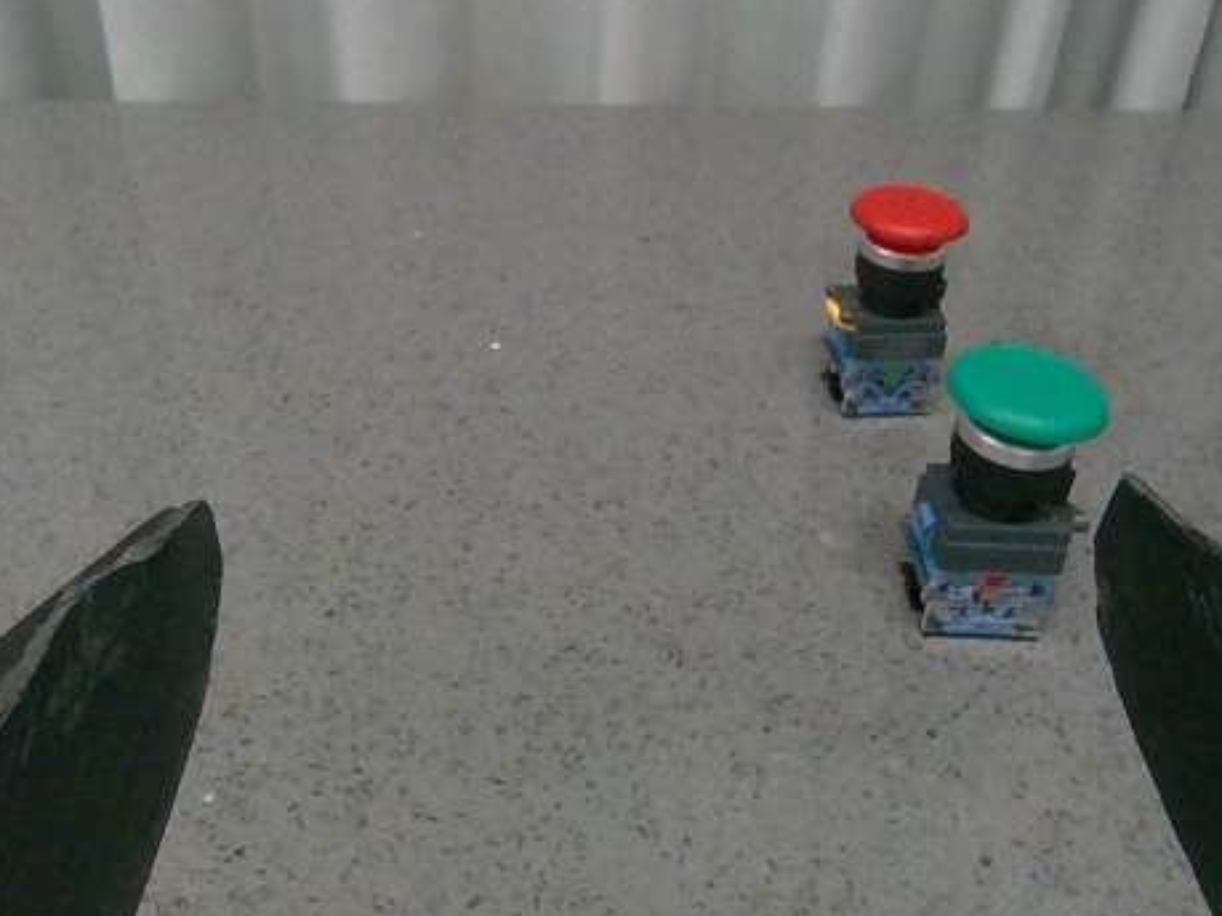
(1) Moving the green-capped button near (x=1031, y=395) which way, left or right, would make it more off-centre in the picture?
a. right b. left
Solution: a
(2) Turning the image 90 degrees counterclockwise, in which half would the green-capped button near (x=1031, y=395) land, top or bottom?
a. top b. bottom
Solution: a
